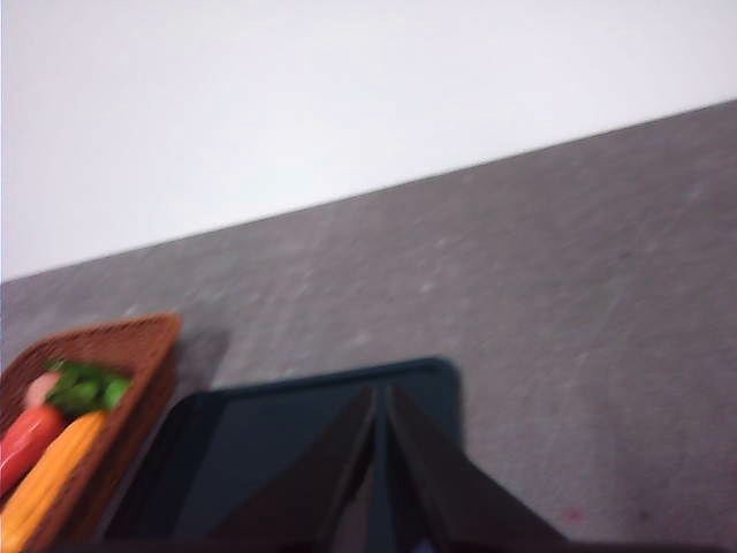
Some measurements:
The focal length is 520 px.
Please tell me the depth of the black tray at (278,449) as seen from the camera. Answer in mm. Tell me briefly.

Along the camera's viewing axis, the black tray at (278,449) is 411 mm out.

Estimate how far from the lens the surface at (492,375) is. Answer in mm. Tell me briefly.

From the lens, the surface at (492,375) is about 407 mm away.

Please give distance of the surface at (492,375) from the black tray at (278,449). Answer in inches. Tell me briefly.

The estimated distance from the black tray at (278,449) to the surface at (492,375) is 7.0 in.

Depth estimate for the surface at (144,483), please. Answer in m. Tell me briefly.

In camera coordinates, the surface at (144,483) has a depth of 0.420 m.

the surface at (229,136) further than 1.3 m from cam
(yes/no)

No.

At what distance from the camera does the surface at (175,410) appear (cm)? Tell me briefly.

Relative to the camera, the surface at (175,410) sits at a depth of 48.8 cm.

